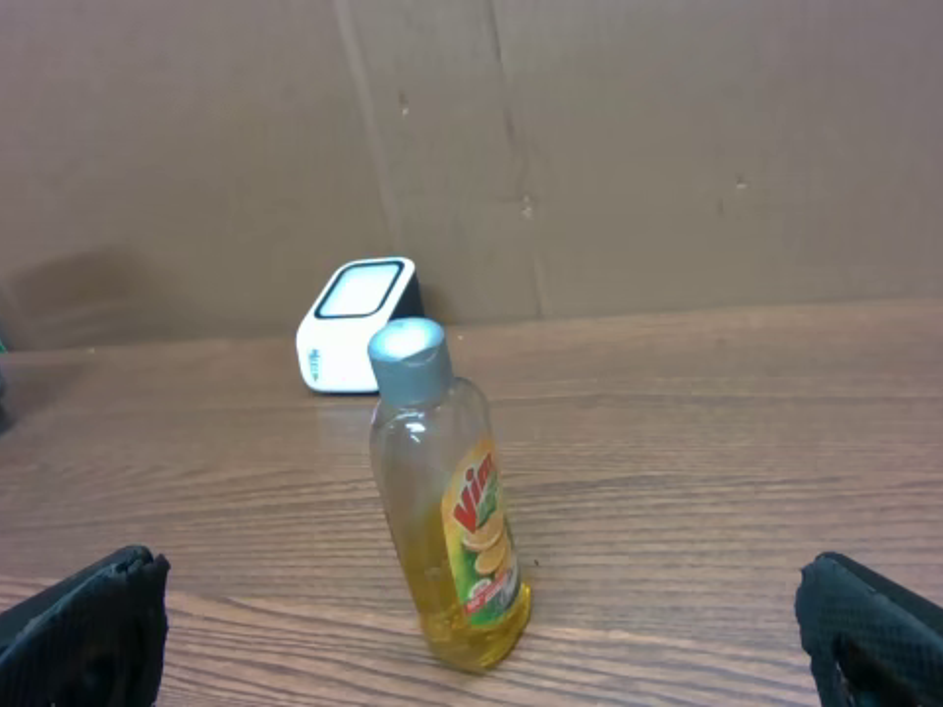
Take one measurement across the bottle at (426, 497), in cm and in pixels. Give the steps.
Actual size ≈ 4.8 cm
Edge pixels: (386, 507), (497, 482)
Size in the image = √((497 − 386)² + (507 − 482)²) = 114 px
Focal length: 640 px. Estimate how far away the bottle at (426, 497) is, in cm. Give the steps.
Distance from the camera = focal length × actual size / size in the image = 640 × 4.8 / 114 = 26.9 cm
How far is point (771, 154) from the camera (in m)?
0.530
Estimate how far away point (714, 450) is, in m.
0.408
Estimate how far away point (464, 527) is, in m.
0.265
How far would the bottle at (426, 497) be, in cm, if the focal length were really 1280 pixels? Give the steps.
Distance from the camera = focal length × actual size / size in the image = 1280 × 4.8 / 114 = 53.9 cm
